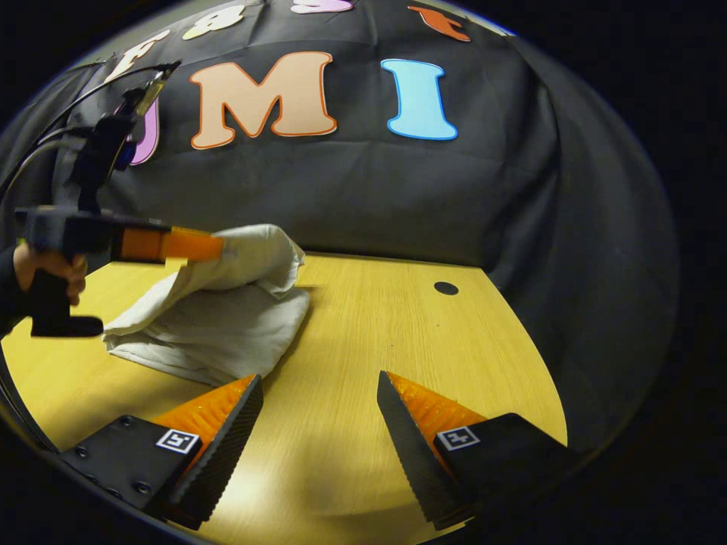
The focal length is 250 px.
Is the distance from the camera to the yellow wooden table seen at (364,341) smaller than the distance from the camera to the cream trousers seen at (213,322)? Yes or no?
No.
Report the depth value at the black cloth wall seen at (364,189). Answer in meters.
0.538 meters.
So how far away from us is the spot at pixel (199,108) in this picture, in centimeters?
36.3 centimeters.
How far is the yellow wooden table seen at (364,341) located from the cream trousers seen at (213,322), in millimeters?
223 millimeters.
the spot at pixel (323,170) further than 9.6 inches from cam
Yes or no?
Yes.
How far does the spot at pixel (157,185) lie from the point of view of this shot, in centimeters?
46.4 centimeters.
